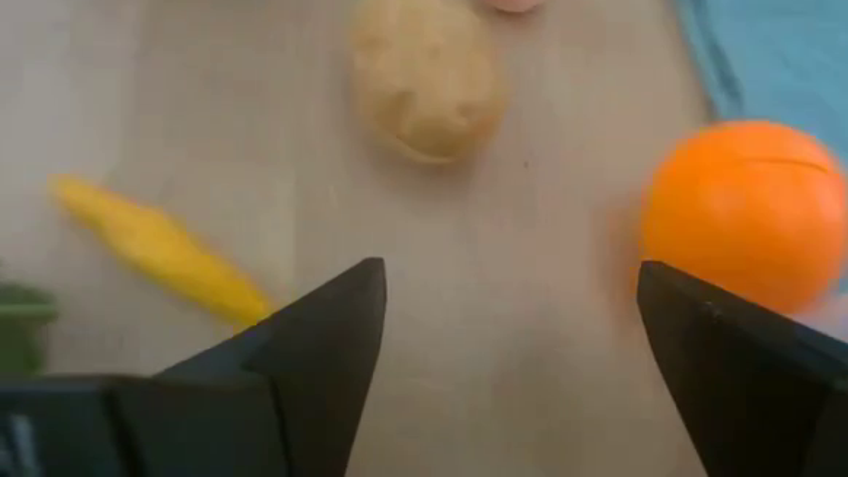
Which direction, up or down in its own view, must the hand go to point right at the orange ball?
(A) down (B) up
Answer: (B)
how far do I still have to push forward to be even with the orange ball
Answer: 0.9 cm.
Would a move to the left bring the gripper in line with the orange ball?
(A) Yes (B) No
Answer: (B)
